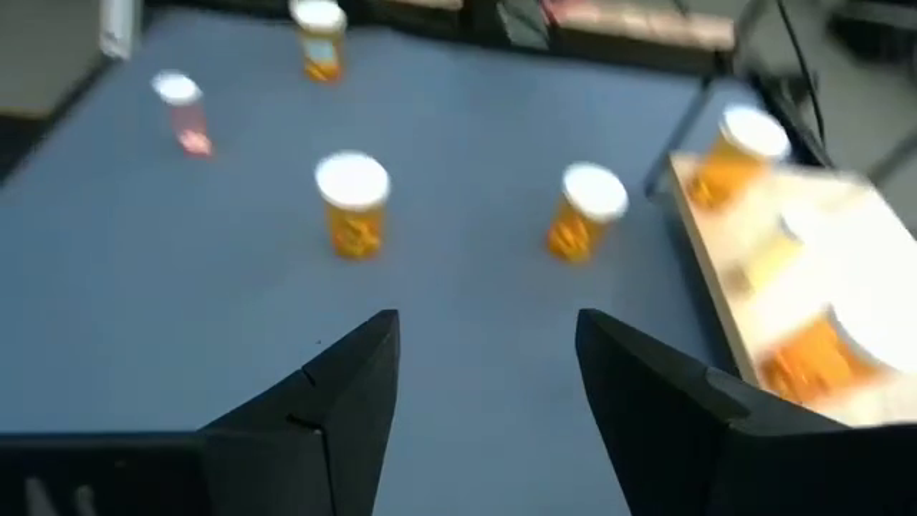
How much up or down, in end-effector terms, separates the jaws' aim from the small bottle at column 176, row 88 (cm)?
Answer:
up: 5.0 cm
Checking: how far is the white cap at column 351, row 177 from my camera right now (cm)?
Answer:
about 31.0 cm
sideways move needed to align with the white cap at column 351, row 177 (cm)?
Answer:
left: 8.0 cm
Project the fingertip-to-small bottle at column 176, row 88 vector onto the approach axis: how long is it (cm)?
Answer:
about 27.8 cm
State whether the small bottle at column 176, row 88 appears left or right of the gripper.
Answer:
left
